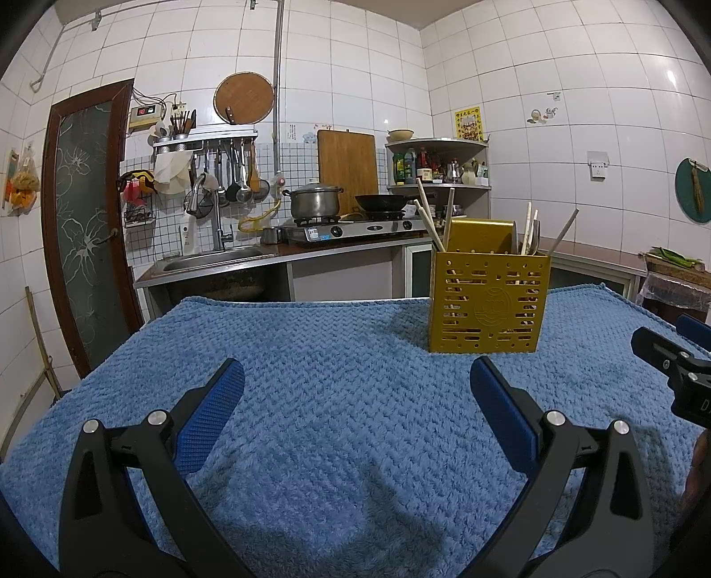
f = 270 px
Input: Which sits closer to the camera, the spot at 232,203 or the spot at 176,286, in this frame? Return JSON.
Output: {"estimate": "spot at 176,286"}
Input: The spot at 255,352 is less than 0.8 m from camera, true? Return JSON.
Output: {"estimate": true}
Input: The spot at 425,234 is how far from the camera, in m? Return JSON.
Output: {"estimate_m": 1.495}
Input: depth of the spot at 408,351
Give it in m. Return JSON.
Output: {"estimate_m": 0.340}
